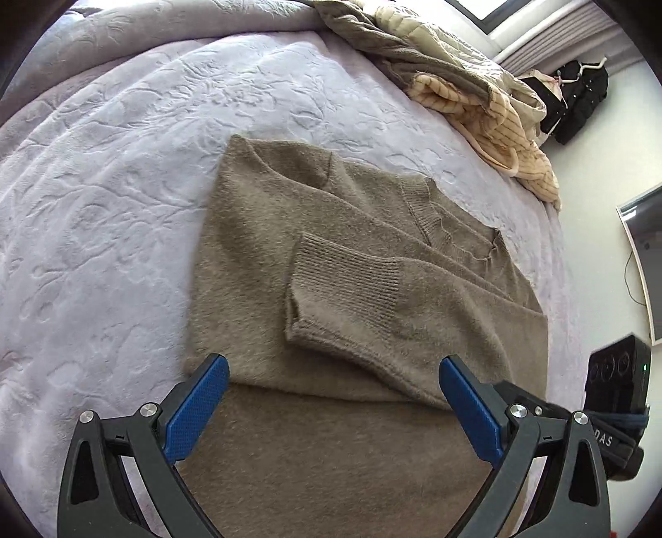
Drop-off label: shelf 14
[request] depth from camera for the fuzzy taupe sweater at pixel [331, 257]
Report lengths in centimeters. Just the number.
[reply] 17.1
[request] Which is the closer of the two, the surface at [214, 428] or the surface at [171, 234]?
[reply] surface at [214, 428]
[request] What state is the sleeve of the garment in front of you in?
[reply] The sleeve is folded across the body of the garment.
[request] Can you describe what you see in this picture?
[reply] A partly folded brown knit sweater lies on a pale lavender bedspread in front of an open gripper with blue pads, with bunched bedding and a wall-mounted screen behind.
[request] Need to know the nearer one: the surface at [371, 239] or the surface at [289, 417].
[reply] surface at [289, 417]
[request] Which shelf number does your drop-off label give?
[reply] Shelf 14
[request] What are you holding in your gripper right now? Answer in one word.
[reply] Nothing
